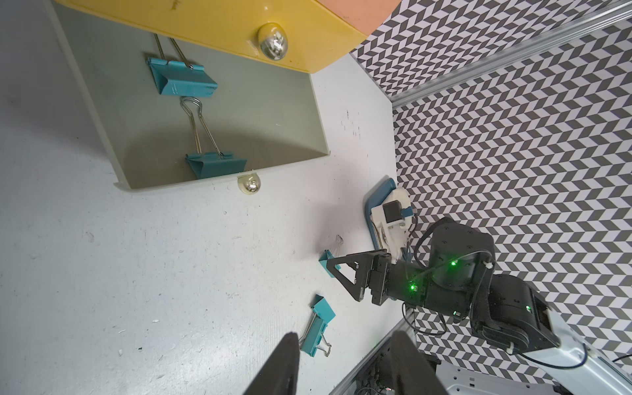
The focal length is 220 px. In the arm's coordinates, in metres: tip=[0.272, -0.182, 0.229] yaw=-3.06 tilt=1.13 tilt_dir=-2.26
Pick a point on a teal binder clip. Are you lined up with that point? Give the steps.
Teal binder clip: at (181, 78)
Where the gripper would land, going straight down: (151, 299)
Error right in the picture ≈ -0.020 m (measured parallel to the ground, though from here the point appears right of the landing spot)
Error up in the picture ≈ 0.196 m
Picture right, in the arm's axes = (cos(yaw), sin(yaw)) = (cos(-3.06), sin(-3.06)) = (-0.997, -0.082)
Picture up, in the arm's axes = (-sin(yaw), cos(yaw)) = (0.082, -0.997)
Move = error right × picture right + error up × picture up = -0.020 × (-0.997, -0.082) + 0.196 × (0.082, -0.997) = (0.036, -0.194) m
Target = tip + move = (0.272, -0.182) + (0.036, -0.194) = (0.308, -0.376) m
Distance to move = √(0.036² + (-0.194)²) = 0.197 m
Lined up (within 0.02 m)? 0.197 ≥ 0.02, so no
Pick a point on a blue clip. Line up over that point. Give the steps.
Blue clip: at (323, 314)
Where the gripper would land, going straight down: (151, 299)
Error right in the picture ≈ 0.253 m
Error up in the picture ≈ -0.048 m
Picture right, in the arm's axes = (cos(yaw), sin(yaw)) = (cos(-3.06), sin(-3.06)) = (-0.997, -0.082)
Picture up, in the arm's axes = (-sin(yaw), cos(yaw)) = (0.082, -0.997)
Move = error right × picture right + error up × picture up = 0.253 × (-0.997, -0.082) + (-0.048) × (0.082, -0.997) = (-0.256, 0.027) m
Target = tip + move = (0.272, -0.182) + (-0.256, 0.027) = (0.016, -0.155) m
Distance to move = √((-0.256)² + 0.027²) = 0.257 m
Already lined up (within 0.02 m)? 0.257 ≥ 0.02, so no
